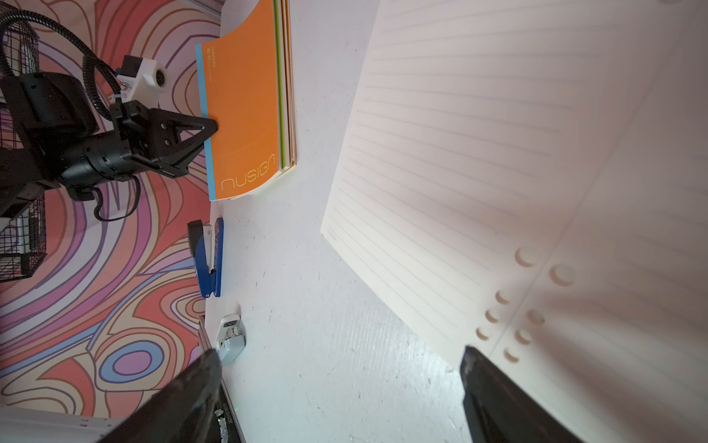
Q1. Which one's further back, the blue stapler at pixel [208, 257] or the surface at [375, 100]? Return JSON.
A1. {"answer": "blue stapler at pixel [208, 257]"}

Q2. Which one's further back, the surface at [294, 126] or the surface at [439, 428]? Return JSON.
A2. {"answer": "surface at [294, 126]"}

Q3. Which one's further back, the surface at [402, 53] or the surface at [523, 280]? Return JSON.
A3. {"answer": "surface at [402, 53]"}

